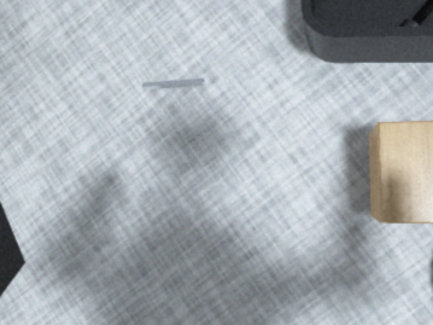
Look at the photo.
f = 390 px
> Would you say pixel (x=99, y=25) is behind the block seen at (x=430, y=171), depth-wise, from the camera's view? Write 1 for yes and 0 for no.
1
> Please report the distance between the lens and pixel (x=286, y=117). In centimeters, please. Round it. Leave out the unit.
19
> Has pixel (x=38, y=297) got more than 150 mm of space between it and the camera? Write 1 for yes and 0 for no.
1
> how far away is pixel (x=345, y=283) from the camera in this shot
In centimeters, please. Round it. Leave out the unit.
17
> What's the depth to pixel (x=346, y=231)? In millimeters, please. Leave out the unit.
176
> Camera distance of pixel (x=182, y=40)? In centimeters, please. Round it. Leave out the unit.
20
